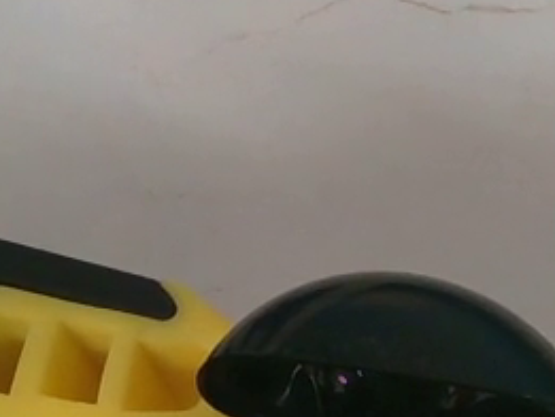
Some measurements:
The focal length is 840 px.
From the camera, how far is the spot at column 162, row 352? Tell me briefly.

10.9 cm from the camera.

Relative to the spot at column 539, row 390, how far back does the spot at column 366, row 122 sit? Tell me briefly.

21.3 cm.

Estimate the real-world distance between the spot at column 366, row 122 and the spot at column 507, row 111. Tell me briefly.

Approximately 4.9 cm.

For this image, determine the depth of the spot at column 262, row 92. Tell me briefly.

32.7 cm or so.

